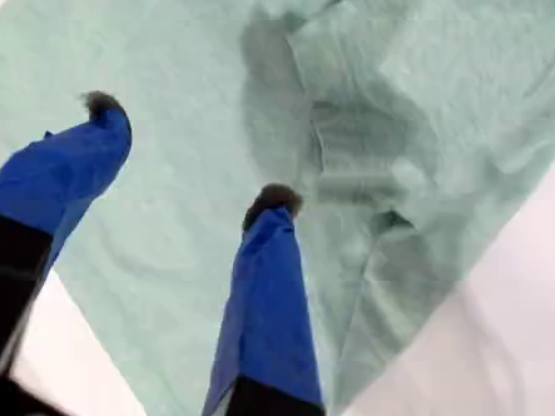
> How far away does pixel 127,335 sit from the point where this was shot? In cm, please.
34.8 centimeters
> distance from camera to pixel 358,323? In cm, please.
28.9 centimeters
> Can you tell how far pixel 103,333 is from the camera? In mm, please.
355 millimeters
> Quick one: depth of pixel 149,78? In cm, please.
29.4 centimeters
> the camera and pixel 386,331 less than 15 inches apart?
yes
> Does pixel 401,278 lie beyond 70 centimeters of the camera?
no
